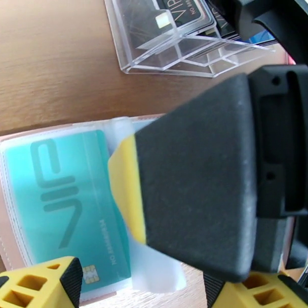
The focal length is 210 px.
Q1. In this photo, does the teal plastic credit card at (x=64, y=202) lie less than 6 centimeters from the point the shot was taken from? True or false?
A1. False.

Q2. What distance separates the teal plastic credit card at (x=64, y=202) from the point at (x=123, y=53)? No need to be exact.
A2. Around 11 centimeters.

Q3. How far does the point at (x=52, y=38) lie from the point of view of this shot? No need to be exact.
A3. Around 12 centimeters.

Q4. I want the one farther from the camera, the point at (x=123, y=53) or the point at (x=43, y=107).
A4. The point at (x=123, y=53).

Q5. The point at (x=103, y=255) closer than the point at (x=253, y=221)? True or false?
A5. False.

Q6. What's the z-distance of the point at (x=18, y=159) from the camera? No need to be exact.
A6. Around 9 centimeters.

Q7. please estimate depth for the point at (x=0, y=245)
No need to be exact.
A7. Around 8 centimeters.

